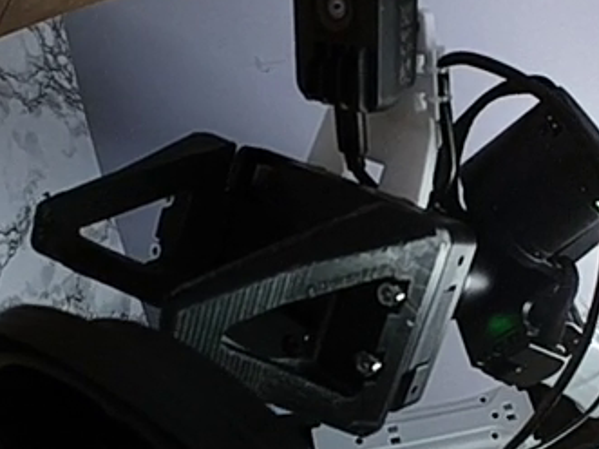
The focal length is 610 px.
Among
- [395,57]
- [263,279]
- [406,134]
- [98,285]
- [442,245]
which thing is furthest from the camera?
[98,285]

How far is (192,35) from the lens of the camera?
60.8cm

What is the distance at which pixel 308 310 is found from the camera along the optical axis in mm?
182

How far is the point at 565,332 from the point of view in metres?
0.291

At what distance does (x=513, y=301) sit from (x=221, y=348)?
18.3cm

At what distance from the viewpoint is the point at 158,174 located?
0.642 ft

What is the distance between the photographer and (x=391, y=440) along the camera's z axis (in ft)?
1.538

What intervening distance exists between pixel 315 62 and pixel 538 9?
525mm

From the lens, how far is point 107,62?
0.610 metres

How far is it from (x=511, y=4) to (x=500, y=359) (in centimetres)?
46.8

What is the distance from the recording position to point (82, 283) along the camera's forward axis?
18.30 inches

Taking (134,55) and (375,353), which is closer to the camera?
(375,353)

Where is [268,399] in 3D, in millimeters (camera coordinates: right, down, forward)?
(-8, 45, 152)

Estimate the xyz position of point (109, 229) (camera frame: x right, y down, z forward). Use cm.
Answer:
(-18.0, 0.4, 56.1)

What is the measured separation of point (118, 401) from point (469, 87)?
2.030ft

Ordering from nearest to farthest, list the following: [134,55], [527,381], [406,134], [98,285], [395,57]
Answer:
[395,57] → [406,134] → [527,381] → [98,285] → [134,55]

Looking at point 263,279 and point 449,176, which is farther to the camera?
point 449,176

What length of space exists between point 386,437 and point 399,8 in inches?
14.92

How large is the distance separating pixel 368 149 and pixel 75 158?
0.370 metres

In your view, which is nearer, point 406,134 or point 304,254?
point 304,254

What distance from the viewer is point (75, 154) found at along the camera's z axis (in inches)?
19.88

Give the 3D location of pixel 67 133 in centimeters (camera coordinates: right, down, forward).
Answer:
(-19.8, -7.8, 49.5)

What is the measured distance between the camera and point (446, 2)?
61.0 centimetres
